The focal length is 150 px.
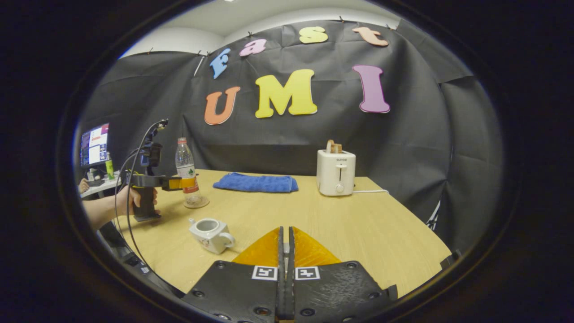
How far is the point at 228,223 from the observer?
11.85 inches

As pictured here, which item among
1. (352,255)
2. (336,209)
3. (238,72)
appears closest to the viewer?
(352,255)

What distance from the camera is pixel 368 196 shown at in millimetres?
443

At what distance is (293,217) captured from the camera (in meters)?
0.35

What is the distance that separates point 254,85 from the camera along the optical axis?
738mm

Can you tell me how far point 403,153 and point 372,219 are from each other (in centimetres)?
45.7

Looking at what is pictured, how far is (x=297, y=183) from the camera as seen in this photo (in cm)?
63.0

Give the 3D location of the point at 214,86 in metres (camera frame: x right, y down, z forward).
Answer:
(-0.589, -0.705, 0.845)

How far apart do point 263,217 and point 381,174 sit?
1.926 ft

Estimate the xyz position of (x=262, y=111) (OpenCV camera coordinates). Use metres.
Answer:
(-0.151, -0.348, 0.746)

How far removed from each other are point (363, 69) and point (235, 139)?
2.788 ft

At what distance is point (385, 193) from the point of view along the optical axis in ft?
1.48

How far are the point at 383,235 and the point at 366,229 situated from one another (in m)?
0.04

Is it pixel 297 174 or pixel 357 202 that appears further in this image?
pixel 297 174

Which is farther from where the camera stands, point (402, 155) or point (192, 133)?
point (192, 133)

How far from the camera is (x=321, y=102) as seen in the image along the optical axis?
2.032 ft

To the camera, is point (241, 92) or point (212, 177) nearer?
point (212, 177)

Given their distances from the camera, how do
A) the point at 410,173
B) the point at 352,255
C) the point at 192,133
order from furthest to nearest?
the point at 192,133, the point at 410,173, the point at 352,255

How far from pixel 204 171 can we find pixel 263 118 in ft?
1.80

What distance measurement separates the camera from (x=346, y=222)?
0.30 m

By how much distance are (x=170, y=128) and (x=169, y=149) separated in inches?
7.79

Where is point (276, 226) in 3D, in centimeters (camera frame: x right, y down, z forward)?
(-3.0, 16.4, 30.5)

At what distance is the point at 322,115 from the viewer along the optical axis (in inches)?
24.85
